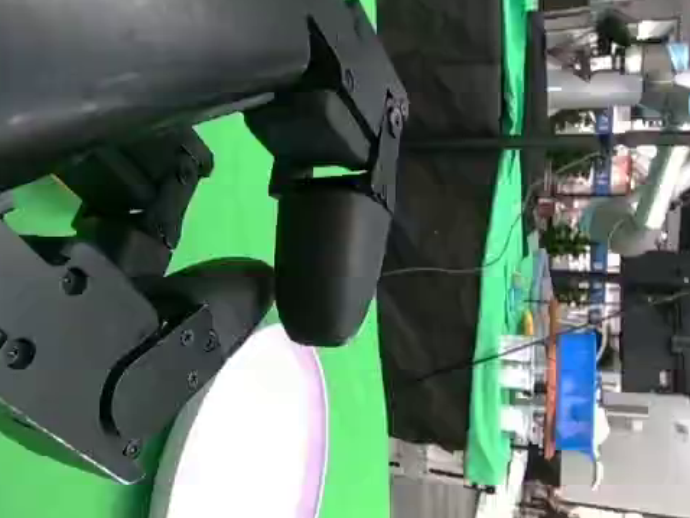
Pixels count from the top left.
(1) Could you figure out which of the spot at (621, 77) and the spot at (90, 514) is farther away?
Solution: The more distant is the spot at (621, 77).
(2) Which object, the spot at (316, 378) or the spot at (459, 501), has more distance to the camera?
Solution: I think the spot at (459, 501).
(3) checking depth order, the spot at (249, 499) or the spot at (358, 417) nearer the camera?
Solution: Going with the spot at (249, 499).
(4) Need depth of the spot at (676, 336) from the camera.
Solution: It's 2296 mm away.
(5) What is the Euclidean distance between the spot at (459, 501) and the spot at (316, 378)?
Solution: It comes to 929 mm.
(6) How much distance lies between the spot at (90, 514) and the spot at (358, 417), point to point?
Solution: ~376 mm
